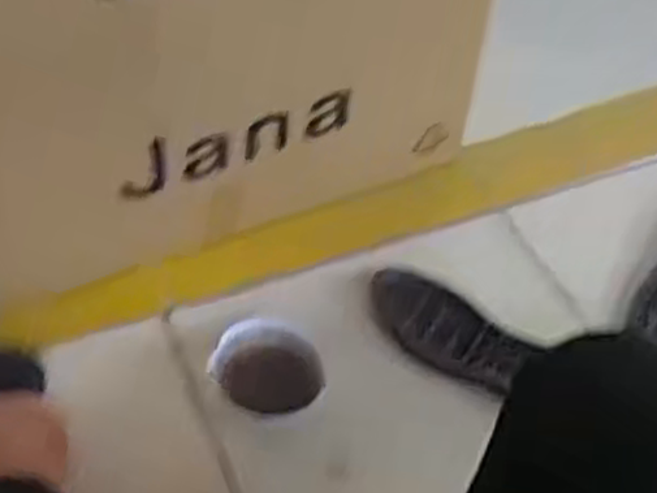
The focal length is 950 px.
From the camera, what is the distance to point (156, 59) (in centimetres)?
83.0

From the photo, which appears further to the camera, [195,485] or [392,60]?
[392,60]

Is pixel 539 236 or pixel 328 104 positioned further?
pixel 539 236

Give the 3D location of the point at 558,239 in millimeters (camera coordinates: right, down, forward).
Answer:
(244, -7, 1112)

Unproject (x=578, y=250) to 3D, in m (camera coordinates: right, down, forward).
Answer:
(0.265, 0.004, 1.117)

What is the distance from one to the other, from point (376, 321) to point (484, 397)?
0.417 feet

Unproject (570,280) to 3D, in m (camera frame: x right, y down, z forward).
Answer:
(0.256, 0.037, 1.112)

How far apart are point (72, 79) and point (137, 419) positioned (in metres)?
0.329

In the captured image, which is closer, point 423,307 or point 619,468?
point 619,468

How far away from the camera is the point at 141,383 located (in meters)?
0.923

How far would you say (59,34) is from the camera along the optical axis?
30.50 inches

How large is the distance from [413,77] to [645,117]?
0.369 m

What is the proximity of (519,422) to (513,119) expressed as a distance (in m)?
0.523

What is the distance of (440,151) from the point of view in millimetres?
1151

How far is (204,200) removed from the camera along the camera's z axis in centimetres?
100.8

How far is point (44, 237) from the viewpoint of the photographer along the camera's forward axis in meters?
0.956

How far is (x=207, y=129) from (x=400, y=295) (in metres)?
0.279

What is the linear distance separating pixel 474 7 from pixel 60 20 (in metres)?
0.441

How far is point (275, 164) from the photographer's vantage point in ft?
3.345

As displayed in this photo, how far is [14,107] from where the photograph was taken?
832mm

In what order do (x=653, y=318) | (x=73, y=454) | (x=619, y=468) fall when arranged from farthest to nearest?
(x=653, y=318)
(x=73, y=454)
(x=619, y=468)

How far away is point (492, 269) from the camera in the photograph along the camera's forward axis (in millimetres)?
1097

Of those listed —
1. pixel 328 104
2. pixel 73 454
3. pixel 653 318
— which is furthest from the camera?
pixel 653 318
